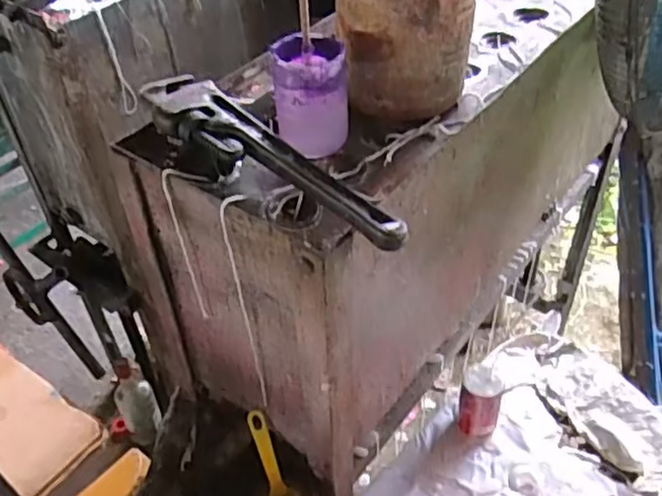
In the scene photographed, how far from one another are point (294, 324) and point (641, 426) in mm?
659

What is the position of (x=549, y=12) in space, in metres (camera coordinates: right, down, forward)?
(0.271, -0.292, 0.813)

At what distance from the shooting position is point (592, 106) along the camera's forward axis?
0.979 meters

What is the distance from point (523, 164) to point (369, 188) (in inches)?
11.25

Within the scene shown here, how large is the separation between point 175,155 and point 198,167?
0.029 metres

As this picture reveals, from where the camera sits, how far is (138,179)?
0.602 metres

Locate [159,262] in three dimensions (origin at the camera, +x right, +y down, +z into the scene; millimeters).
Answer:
(-179, 15, 676)

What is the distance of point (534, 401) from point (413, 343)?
0.349 meters

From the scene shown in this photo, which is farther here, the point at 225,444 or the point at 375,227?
the point at 225,444

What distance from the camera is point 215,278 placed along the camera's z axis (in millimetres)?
642

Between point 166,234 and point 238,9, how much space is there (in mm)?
694

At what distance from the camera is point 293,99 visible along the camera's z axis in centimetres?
57.7

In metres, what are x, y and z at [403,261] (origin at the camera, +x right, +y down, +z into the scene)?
(0.070, 0.013, 0.629)

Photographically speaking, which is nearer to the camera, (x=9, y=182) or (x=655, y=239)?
(x=655, y=239)

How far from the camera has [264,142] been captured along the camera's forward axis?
56.5cm

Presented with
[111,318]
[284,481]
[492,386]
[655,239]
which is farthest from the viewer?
[111,318]

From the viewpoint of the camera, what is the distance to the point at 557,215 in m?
1.051

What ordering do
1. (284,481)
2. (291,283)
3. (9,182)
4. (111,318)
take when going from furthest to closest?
1. (9,182)
2. (111,318)
3. (284,481)
4. (291,283)

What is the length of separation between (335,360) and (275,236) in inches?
5.43

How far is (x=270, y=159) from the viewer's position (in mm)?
555

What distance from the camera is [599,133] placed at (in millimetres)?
1075

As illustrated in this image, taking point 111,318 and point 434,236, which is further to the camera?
point 111,318

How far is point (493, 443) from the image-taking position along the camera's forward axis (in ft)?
2.729
